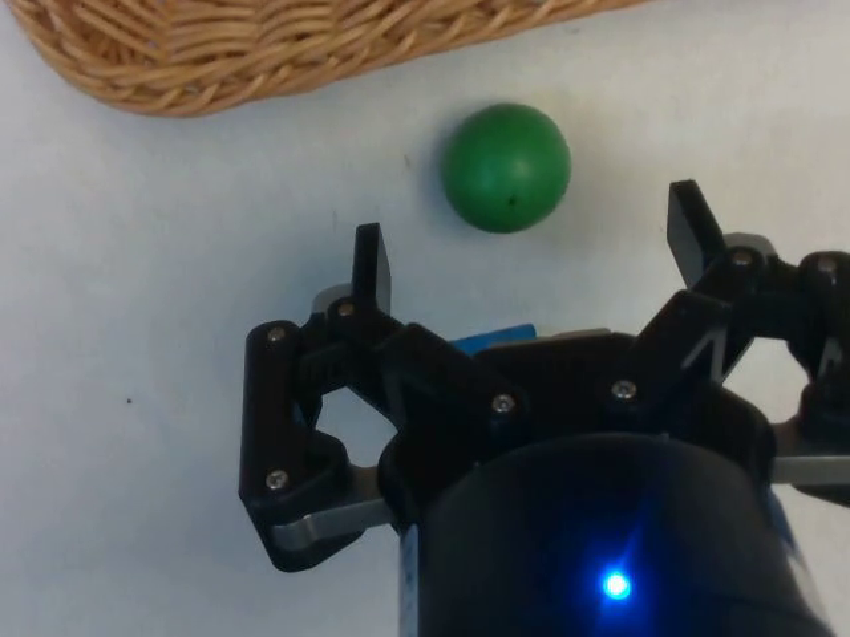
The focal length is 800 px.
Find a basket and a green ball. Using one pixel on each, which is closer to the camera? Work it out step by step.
Basket: pixel (175, 59), depth ~ 22.2 cm
Green ball: pixel (506, 166), depth ~ 25.6 cm
Comparison: 22.2 < 25.6
Answer: basket
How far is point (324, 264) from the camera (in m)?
0.32
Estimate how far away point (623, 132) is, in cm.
29.5
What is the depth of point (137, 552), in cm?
41.9
